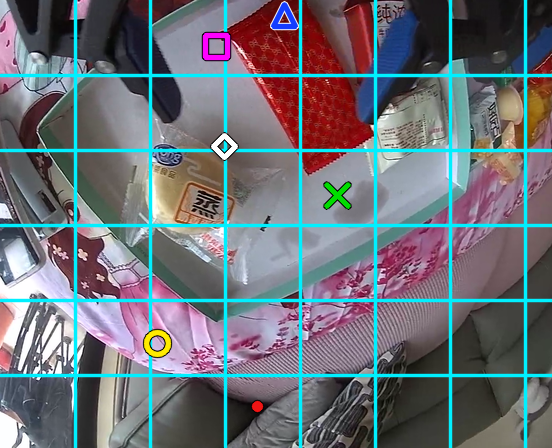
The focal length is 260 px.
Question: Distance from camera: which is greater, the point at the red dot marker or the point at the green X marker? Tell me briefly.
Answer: Looks like the point at the red dot marker.

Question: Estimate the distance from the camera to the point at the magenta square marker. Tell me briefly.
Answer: 13.2 centimetres, roughly.

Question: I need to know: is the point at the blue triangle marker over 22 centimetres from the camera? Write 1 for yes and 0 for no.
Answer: 0

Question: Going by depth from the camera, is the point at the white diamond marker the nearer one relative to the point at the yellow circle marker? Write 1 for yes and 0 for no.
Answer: 1

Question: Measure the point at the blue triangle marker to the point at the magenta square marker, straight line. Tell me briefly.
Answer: That's roughly 4.7 centimetres.

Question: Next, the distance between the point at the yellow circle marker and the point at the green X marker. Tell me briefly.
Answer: About 30.1 centimetres.

